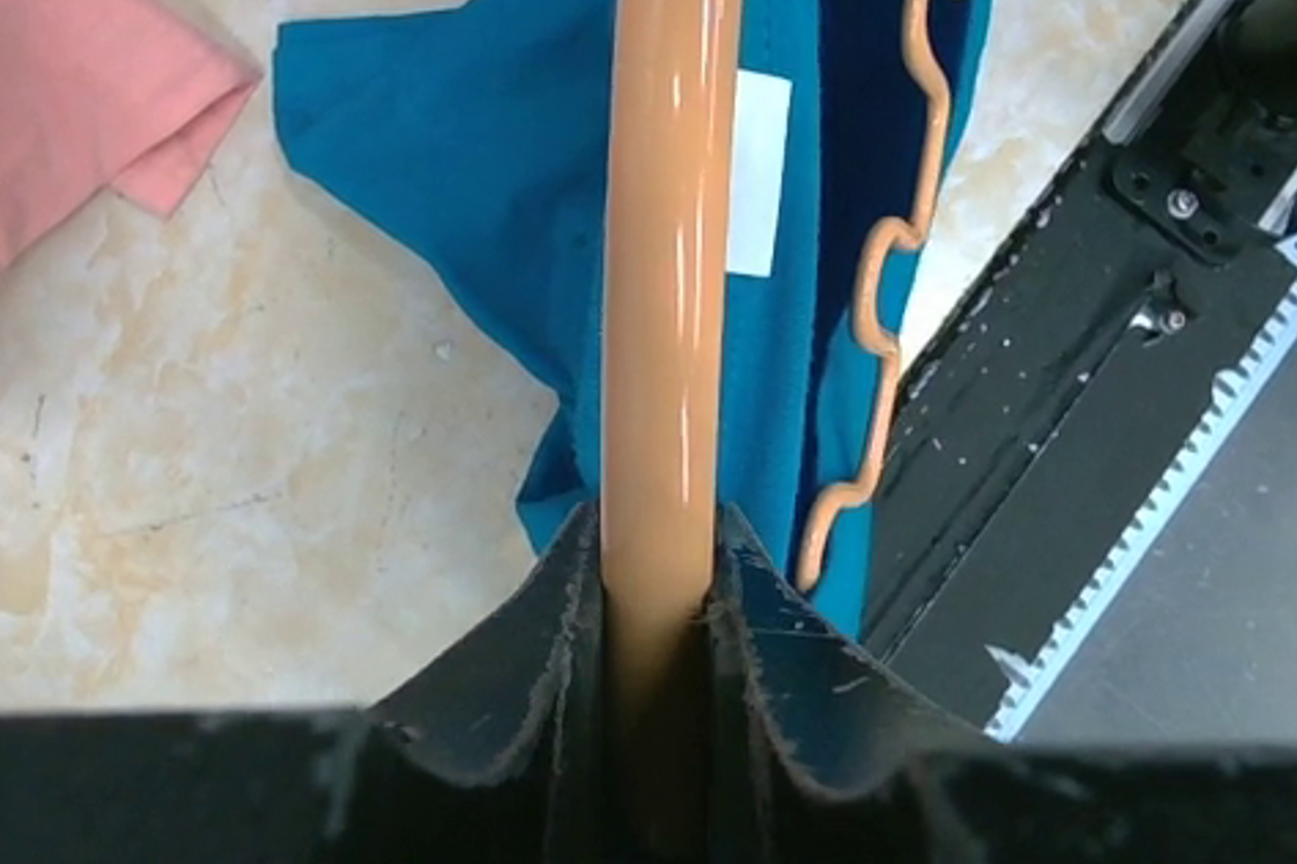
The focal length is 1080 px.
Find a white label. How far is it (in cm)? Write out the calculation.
Pixel: (760, 105)
Opposite edges: (747, 275), (765, 76)
Span in the image = √((765 - 747)² + (275 - 76)²) = 200 px
Physical span ≈ 2.5 cm
Depth = focal length × physical span / span in the image = 1080 × 2.5 / 200 = 13.5 cm
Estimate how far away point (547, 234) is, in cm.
45.7
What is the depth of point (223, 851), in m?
0.03
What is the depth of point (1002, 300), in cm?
48.5
